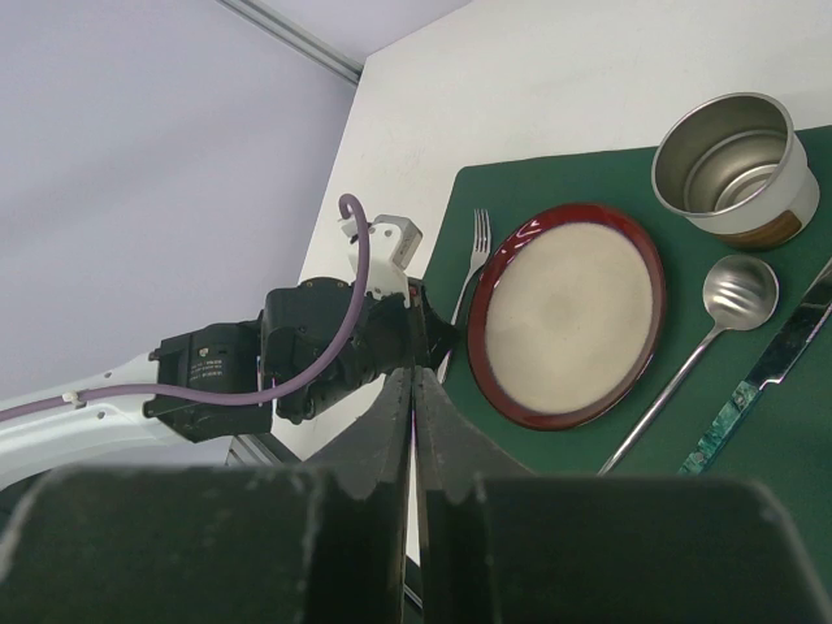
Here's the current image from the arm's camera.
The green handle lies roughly 28 centimetres from the fingertips.
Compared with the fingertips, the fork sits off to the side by 7 centimetres right.
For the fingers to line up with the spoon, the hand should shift 21 centimetres right.
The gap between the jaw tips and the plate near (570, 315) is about 32 centimetres.
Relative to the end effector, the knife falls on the right.
